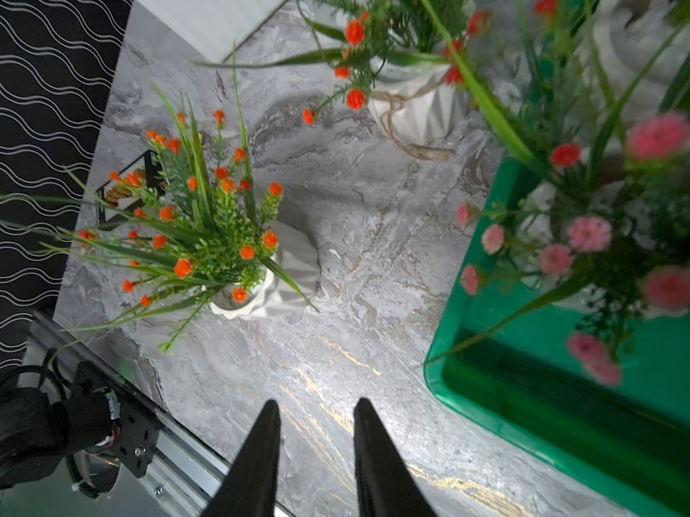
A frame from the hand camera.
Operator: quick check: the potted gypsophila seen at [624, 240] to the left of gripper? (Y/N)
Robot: N
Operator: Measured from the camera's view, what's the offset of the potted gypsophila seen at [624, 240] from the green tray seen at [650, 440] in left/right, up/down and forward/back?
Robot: left by 4.0 in, up by 4.6 in, back by 3.2 in
